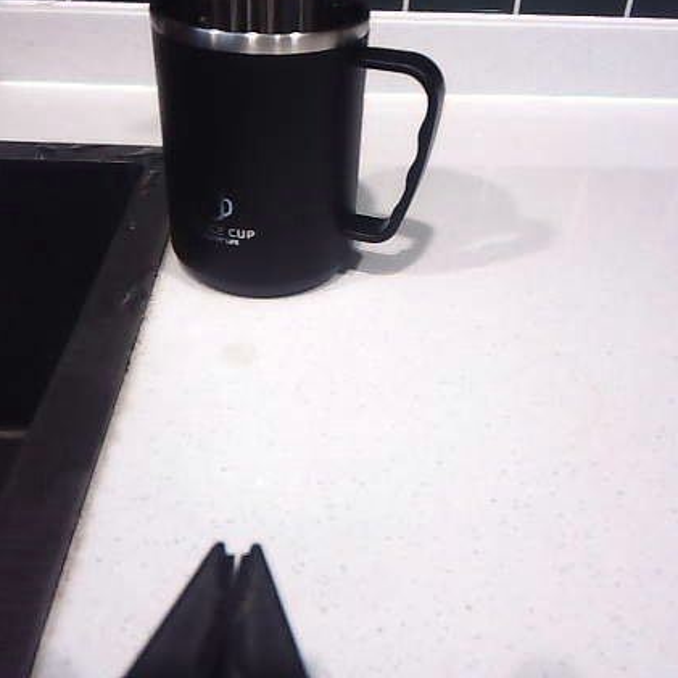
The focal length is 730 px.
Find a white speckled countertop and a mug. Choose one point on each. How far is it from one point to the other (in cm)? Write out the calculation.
White speckled countertop: at (514, 390), depth ≈ 26.8 cm
Mug: at (260, 139), depth ≈ 26.6 cm
Gap across the image ≈ 13.0 cm
Depth gap = 26.8 − 26.6 = 0.2 cm
Total distance = √(gap across the image² + depth gap²) = √(13.0² + 0.2²) = 13.0 cm
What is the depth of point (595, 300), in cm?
31.9
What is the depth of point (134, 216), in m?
0.361
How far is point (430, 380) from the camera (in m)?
0.271
